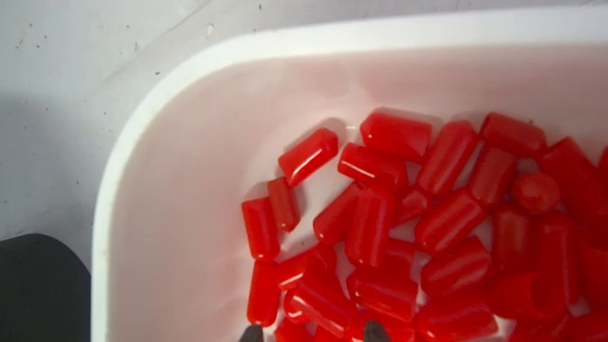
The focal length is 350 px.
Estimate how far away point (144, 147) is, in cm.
8.7
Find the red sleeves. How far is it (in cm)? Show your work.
Position in the image: (452, 218)
Endpoints: (419, 249), (475, 200)
Span in pixels = √((475 - 419)² + (249 - 200)²) = 74 px
Physical span ≈ 2.3 cm
Depth = focal length × physical span / span in pixels = 350 × 2.3 / 74 = 10.9 cm
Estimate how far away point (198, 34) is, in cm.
15.5
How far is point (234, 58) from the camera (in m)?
0.075
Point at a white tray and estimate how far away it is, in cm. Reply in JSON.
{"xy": [121, 175], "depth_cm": 8.6}
